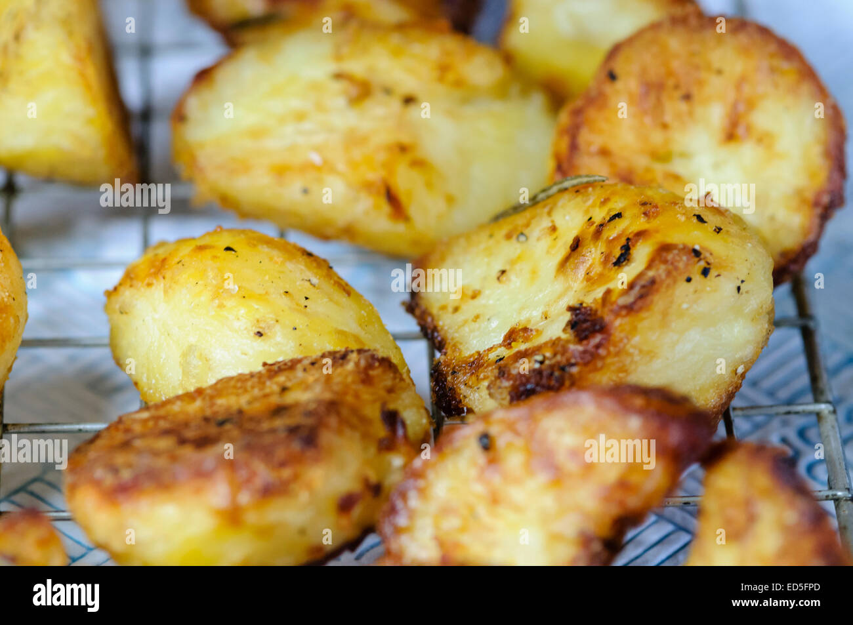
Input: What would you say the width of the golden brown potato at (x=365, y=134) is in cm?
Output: Roughly 3.6 cm.
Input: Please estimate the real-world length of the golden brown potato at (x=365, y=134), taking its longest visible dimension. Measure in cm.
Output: Approximately 6.2 cm.
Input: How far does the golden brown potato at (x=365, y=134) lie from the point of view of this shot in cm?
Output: 23.0 cm from the camera.
